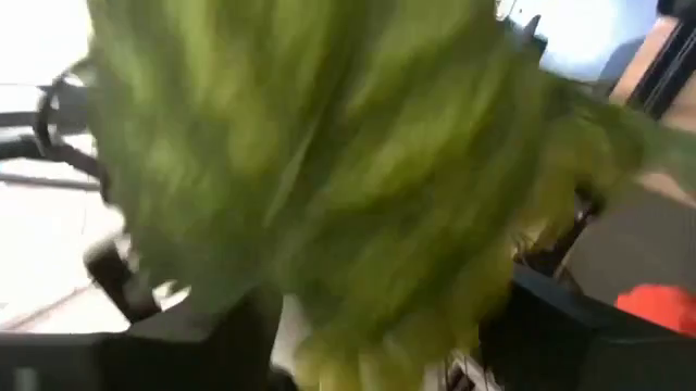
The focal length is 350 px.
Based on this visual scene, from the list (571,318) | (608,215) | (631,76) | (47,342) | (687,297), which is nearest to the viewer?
(47,342)

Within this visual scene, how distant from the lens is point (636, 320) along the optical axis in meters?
0.06

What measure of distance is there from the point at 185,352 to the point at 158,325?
0.01m

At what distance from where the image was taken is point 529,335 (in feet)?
0.24

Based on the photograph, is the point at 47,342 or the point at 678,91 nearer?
the point at 47,342

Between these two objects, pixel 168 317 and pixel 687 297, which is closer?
pixel 168 317

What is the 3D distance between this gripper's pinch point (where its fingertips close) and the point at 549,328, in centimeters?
5.1

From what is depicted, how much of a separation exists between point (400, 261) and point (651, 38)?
80.3 cm

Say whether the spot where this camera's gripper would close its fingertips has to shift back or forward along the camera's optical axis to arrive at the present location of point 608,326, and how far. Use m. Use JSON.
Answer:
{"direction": "back", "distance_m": 0.050}

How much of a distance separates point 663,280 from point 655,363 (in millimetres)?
460

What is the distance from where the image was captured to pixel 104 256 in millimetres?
149

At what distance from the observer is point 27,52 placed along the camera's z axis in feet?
6.10

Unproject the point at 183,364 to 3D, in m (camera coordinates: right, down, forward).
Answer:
(-0.023, 0.023, 0.049)

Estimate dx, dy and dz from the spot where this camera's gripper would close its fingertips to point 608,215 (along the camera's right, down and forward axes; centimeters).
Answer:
(38.1, 0.6, 40.9)

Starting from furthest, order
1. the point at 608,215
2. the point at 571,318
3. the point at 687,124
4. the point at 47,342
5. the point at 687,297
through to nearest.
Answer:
the point at 608,215 → the point at 687,124 → the point at 687,297 → the point at 571,318 → the point at 47,342

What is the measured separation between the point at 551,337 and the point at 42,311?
249.6 centimetres

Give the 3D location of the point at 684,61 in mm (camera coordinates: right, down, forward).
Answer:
(470, -191, 484)

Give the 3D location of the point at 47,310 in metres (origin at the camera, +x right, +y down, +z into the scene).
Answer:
(-1.592, 0.595, 1.865)

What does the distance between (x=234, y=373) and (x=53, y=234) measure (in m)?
2.60

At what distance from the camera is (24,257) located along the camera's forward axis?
6.332 feet

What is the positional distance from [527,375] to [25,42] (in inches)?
103.80

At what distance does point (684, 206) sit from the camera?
399 mm

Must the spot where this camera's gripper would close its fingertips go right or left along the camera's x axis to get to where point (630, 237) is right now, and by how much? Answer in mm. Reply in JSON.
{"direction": "right", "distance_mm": 364}

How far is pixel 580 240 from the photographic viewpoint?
55.8cm

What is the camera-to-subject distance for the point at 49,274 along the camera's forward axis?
6.396ft

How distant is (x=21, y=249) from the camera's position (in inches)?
76.44

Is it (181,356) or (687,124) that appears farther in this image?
(687,124)
